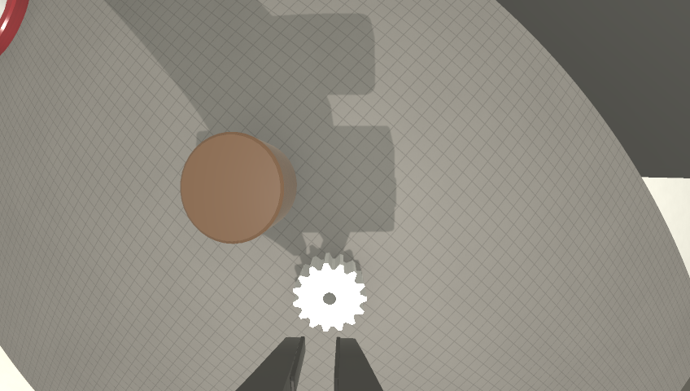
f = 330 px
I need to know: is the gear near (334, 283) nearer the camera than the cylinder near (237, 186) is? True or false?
False.
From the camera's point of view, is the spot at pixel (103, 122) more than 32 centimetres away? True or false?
False.
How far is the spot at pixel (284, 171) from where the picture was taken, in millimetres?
The depth is 152 millimetres.
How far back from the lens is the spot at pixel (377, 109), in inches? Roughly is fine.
I'd say 7 inches.
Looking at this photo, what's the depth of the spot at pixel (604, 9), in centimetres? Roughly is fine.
It's about 33 centimetres away.
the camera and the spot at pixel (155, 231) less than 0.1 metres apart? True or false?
False.
